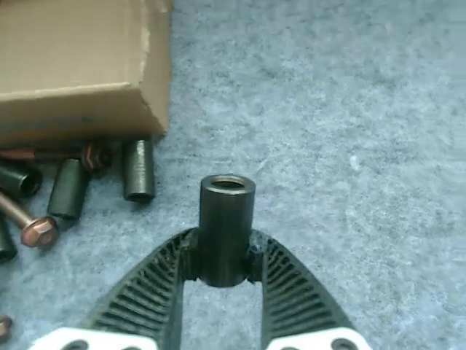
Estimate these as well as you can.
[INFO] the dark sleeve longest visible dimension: 3.7 centimetres
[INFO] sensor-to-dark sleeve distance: 10.4 centimetres
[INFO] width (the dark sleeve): 1.7 centimetres
